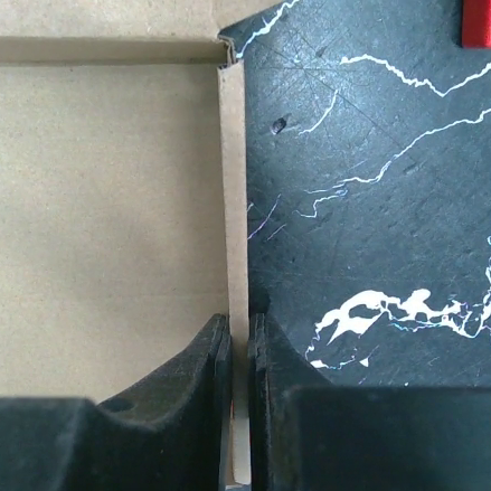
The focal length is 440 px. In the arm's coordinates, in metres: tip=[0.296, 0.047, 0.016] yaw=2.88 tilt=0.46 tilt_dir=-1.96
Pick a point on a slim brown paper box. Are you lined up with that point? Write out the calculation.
Slim brown paper box: pixel (77, 226)
Going straight down, the gripper lands at: (242, 322)
Offset right in the image ≈ -0.050 m
Offset up in the image ≈ 0.034 m
Image right, in the arm's axes = (cos(yaw), sin(yaw)) = (cos(2.88), sin(2.88)) = (-0.966, 0.259)
Image up, in the arm's axes = (-sin(yaw), cos(yaw)) = (-0.259, -0.966)
Move = offset right × image right + offset up × image up = -0.050 × (-0.966, 0.259) + 0.034 × (-0.259, -0.966) = (0.039, -0.046) m
Target = tip + move = (0.296, 0.047) + (0.039, -0.046) = (0.335, 0.001) m
Distance to move = √(0.039² + (-0.046)²) = 0.060 m
Lined up (within 0.02 m)? 0.060 ≥ 0.02, so no
